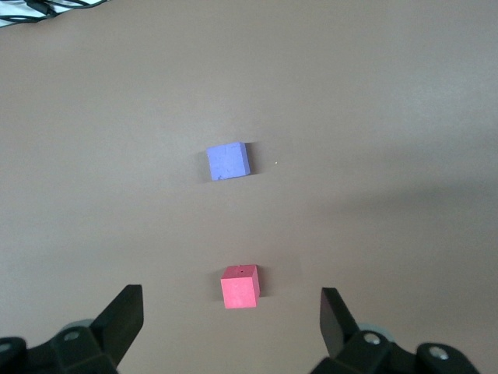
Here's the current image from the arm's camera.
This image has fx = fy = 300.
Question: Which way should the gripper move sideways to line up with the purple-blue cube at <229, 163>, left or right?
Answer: left

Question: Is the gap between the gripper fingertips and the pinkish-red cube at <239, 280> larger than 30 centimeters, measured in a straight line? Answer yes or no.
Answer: yes

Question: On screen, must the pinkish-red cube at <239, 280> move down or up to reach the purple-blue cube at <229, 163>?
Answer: up

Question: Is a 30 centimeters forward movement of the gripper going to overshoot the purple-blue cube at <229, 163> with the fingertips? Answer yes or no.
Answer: no

